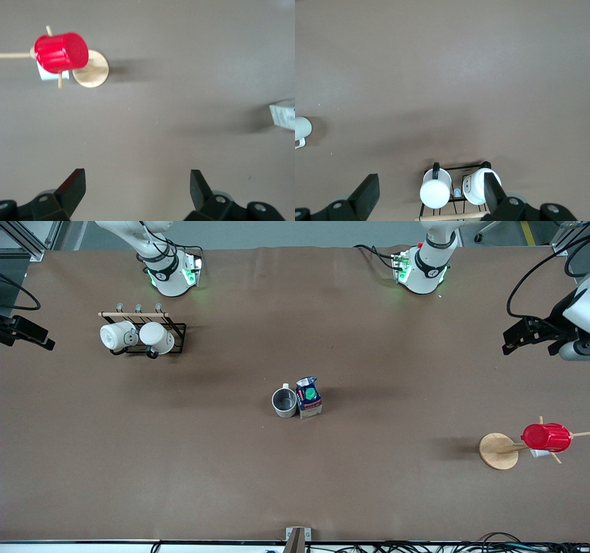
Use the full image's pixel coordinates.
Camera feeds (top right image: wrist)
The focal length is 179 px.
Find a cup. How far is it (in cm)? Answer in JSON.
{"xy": [302, 129], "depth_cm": 59.6}
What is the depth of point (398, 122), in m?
0.63
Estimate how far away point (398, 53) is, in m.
0.59
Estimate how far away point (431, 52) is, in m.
0.59
